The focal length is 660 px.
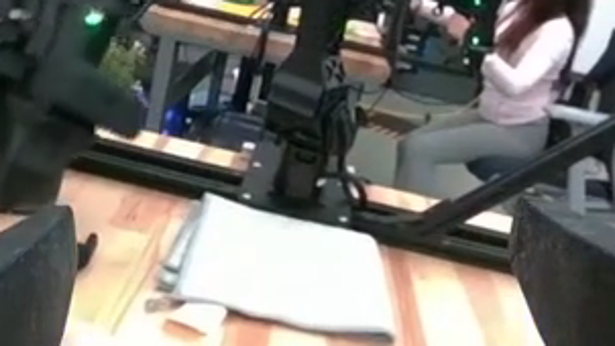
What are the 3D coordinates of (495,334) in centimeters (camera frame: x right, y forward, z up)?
(16.6, 62.8, -14.3)

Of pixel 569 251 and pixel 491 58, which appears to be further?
pixel 491 58

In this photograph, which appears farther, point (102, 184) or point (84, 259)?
point (102, 184)

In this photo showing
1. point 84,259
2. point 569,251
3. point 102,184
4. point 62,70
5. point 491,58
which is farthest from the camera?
point 491,58

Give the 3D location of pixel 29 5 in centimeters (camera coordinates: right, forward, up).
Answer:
(-17.3, 38.7, 10.4)

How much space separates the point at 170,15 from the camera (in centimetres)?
194.5

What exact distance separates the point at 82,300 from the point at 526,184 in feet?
1.53

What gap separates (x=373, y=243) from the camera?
0.71 m

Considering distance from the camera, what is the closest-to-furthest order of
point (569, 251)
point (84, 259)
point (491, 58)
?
point (569, 251) → point (84, 259) → point (491, 58)

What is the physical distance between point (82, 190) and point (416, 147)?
1974 millimetres

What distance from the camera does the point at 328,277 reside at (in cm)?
62.3

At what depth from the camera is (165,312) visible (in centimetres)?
52.0

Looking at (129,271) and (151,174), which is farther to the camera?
(151,174)

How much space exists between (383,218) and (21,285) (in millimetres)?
687

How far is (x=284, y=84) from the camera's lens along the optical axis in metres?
0.70

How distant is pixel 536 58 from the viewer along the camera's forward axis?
2.27 m

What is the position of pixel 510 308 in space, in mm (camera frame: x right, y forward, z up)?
(196, 688, -131)

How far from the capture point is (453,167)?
8.385 feet

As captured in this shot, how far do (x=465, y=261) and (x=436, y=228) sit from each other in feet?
0.15

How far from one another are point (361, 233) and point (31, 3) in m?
0.46

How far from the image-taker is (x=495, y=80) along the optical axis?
2.32 m

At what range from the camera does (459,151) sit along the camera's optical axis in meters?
2.48

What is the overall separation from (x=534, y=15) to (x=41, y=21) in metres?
2.17
